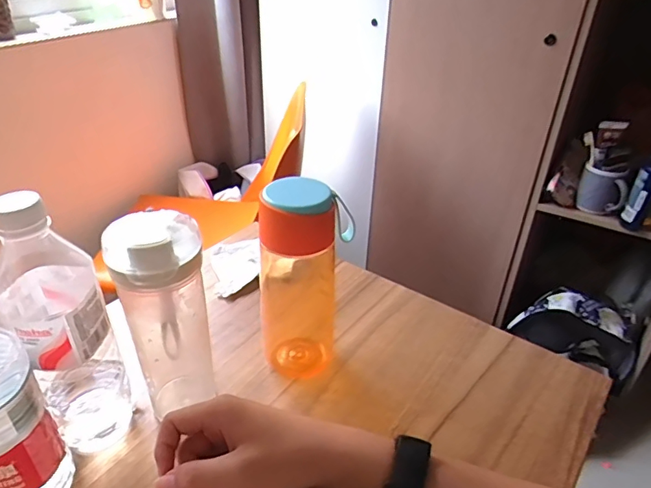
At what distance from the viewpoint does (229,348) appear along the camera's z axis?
0.506 metres

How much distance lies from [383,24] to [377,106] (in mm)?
207

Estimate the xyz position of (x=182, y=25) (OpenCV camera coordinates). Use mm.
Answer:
(-442, -674, 1440)

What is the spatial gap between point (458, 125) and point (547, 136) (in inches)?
7.92

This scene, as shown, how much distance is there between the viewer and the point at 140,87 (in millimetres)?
1454

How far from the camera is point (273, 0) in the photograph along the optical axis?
138.7cm

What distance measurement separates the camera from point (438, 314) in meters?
0.555

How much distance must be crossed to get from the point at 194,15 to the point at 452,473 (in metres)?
1.467

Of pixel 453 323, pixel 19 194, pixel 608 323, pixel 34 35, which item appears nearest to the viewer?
pixel 19 194

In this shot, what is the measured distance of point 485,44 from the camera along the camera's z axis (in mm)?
1069

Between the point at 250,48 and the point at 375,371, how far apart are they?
4.198 ft

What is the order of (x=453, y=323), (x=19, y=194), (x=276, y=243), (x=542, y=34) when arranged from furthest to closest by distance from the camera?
(x=542, y=34)
(x=453, y=323)
(x=276, y=243)
(x=19, y=194)

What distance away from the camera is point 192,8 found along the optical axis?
4.630ft

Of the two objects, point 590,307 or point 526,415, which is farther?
point 590,307

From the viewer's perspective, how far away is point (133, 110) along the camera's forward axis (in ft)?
4.809

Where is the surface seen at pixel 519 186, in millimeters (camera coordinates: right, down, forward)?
(471, -142, 1208)

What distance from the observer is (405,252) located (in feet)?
4.951

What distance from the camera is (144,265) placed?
32.1cm

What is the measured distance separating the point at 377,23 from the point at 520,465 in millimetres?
1125

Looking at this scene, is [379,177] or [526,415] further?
[379,177]

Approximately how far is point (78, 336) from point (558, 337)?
129.3 cm

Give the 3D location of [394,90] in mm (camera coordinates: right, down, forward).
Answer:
(180, -407, 1285)

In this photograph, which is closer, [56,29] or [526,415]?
[526,415]
